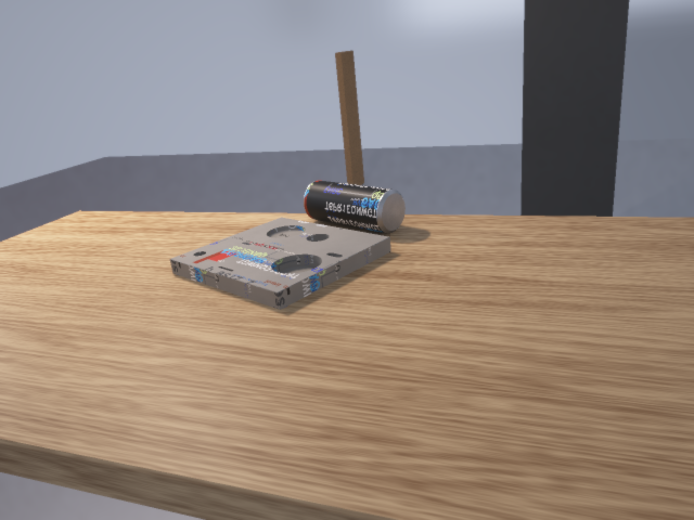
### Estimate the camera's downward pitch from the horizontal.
~21 deg

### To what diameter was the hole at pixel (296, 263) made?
~5 cm

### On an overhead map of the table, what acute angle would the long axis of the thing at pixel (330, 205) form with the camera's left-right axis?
~43 deg

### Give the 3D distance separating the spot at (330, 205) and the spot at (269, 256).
~14 cm

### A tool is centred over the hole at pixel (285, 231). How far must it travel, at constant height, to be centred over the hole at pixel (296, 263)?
~11 cm

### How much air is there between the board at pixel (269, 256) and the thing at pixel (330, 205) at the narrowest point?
~3 cm

